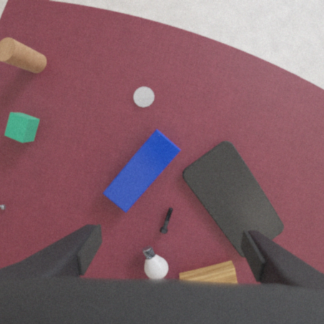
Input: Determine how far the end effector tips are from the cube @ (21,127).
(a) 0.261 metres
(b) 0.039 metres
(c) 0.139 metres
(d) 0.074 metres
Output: a
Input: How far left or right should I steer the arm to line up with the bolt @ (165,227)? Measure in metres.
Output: Left 0.012 metres
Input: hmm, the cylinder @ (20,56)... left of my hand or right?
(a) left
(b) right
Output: a
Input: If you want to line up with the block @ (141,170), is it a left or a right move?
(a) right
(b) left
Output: b
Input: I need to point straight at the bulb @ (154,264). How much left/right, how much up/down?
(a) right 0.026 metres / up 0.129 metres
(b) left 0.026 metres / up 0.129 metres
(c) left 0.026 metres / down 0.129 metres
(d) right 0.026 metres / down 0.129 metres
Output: c
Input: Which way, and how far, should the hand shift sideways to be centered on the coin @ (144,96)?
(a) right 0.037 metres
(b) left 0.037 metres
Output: b
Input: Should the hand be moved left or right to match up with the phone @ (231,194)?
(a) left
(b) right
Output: b
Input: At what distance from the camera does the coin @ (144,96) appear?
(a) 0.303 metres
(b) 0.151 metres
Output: a
